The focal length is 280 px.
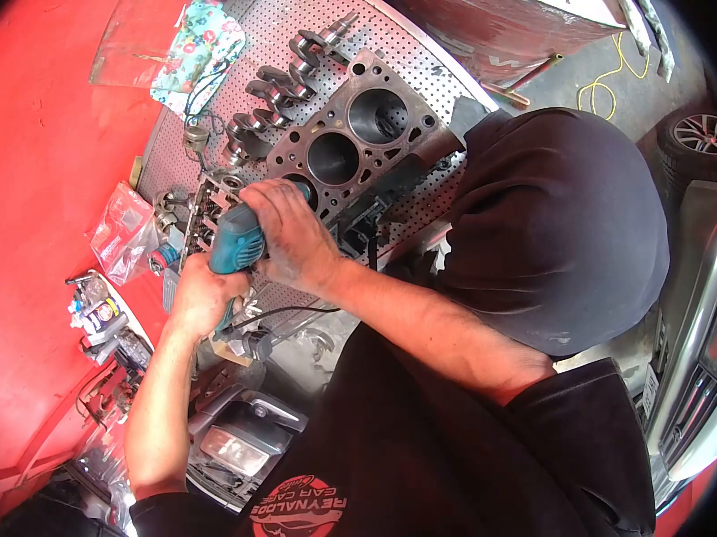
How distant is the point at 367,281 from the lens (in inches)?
11.61

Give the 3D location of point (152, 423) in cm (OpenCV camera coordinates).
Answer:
(-21.8, 16.6, 19.8)

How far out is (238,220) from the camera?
0.243 meters

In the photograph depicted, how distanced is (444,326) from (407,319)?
0.126 feet

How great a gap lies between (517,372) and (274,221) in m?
0.266

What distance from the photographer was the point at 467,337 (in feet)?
0.741

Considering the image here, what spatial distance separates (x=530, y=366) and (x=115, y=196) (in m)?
1.172

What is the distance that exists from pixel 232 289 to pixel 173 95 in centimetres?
70.7

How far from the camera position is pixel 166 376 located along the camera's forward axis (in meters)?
0.217

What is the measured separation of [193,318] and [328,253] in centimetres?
16.6

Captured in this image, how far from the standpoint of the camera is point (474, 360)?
0.216 m

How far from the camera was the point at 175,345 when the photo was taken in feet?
0.749

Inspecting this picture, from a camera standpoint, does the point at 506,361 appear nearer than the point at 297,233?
Yes

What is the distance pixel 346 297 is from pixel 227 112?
606mm

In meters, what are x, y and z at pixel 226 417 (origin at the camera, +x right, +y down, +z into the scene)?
(-0.778, 0.891, 1.331)

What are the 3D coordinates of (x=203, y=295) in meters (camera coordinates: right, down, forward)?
(-0.153, 0.026, 0.241)

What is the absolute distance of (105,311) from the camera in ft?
2.230

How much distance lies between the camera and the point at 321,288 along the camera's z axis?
1.013 ft

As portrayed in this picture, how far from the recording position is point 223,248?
250 millimetres
